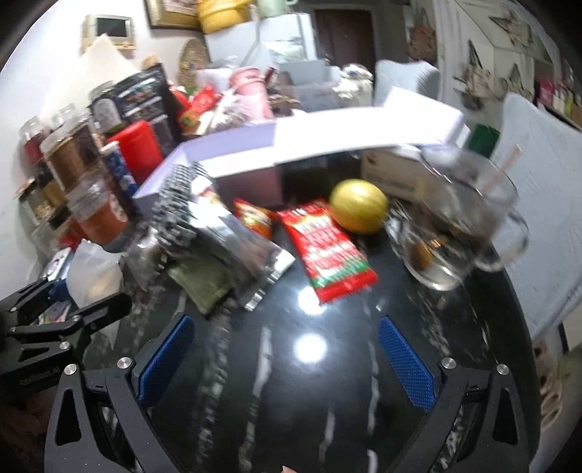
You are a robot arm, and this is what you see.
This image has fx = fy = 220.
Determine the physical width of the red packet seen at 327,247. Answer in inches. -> 2.2 in.
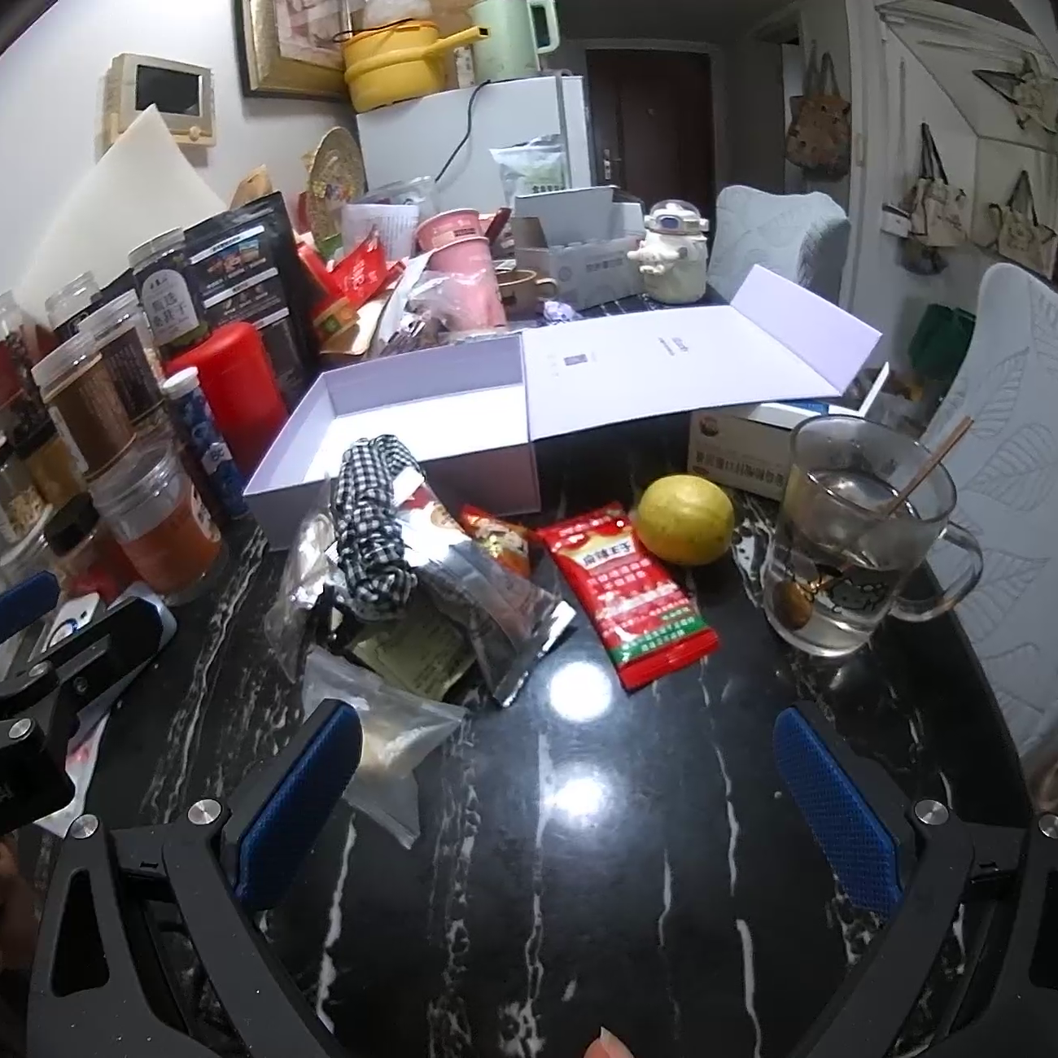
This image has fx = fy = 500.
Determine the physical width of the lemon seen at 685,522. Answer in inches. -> 2.4 in.
